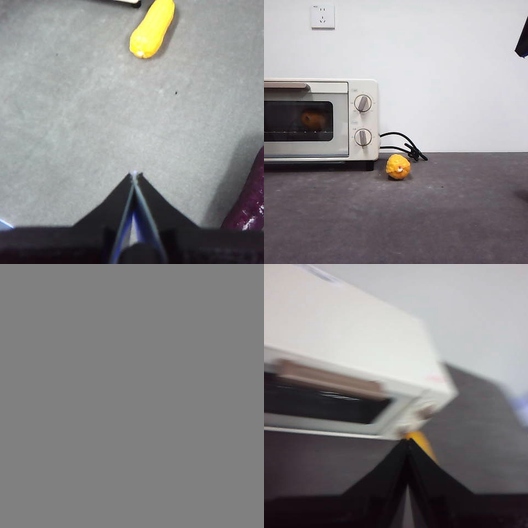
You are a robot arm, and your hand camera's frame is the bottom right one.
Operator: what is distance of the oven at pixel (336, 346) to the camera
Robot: 0.328 meters.
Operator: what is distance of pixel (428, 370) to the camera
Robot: 0.428 meters.
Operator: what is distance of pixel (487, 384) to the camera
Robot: 1.066 meters.
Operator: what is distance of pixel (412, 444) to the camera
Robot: 0.121 meters.
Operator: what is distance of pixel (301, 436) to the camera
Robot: 0.450 meters.
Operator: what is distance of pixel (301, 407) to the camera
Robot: 0.377 meters.
